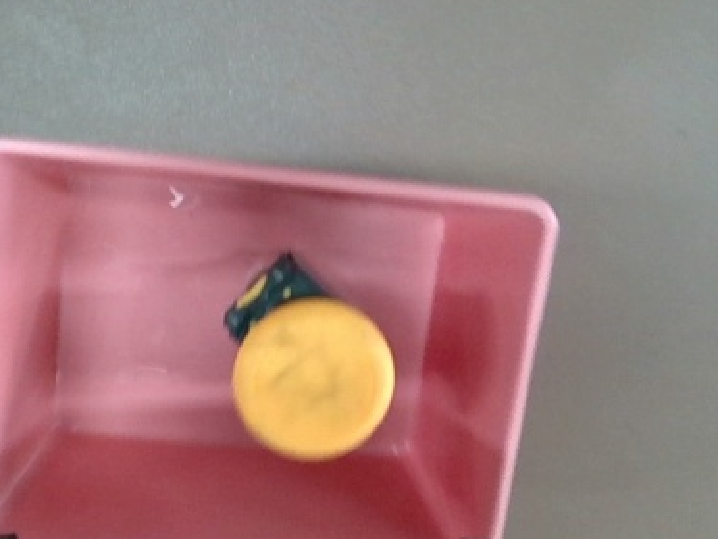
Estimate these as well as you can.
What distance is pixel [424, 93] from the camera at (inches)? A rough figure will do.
approx. 10 inches
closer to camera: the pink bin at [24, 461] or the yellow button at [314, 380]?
the yellow button
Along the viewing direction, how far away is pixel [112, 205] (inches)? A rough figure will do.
approx. 9 inches
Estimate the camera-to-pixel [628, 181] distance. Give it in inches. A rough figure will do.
approx. 10 inches
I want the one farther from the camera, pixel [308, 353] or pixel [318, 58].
pixel [318, 58]
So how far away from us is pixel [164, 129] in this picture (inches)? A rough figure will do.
approx. 9 inches
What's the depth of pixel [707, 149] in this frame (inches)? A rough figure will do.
approx. 11 inches
